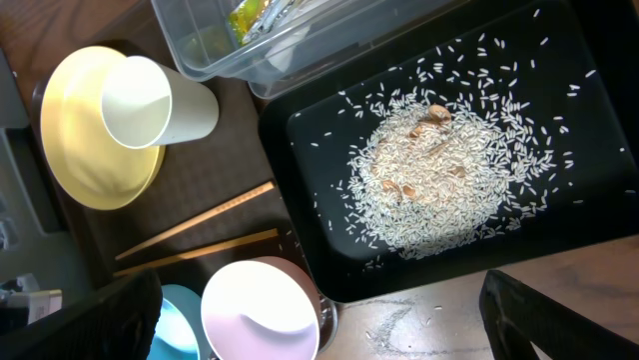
On the horizontal axis of the image, the gripper is positioned relative to the white bowl @ <261, 298> on the right.
With respect to the white bowl @ <261, 298>, the yellow plate @ <105, 173> is positioned to the left in the frame.
the yellow plate @ <105, 173> is the destination; in depth from the camera, the black tray @ <591, 28> goes farther
If the yellow plate @ <105, 173> were picked up and set down at the black tray @ <591, 28>, it would have traveled across the image to the right.
The yellow plate @ <105, 173> is the target; the vertical direction the white bowl @ <261, 298> needs to travel in the image is up.
Vertical direction in the photo, the black tray @ <591, 28> to the white bowl @ <261, 298>: down.
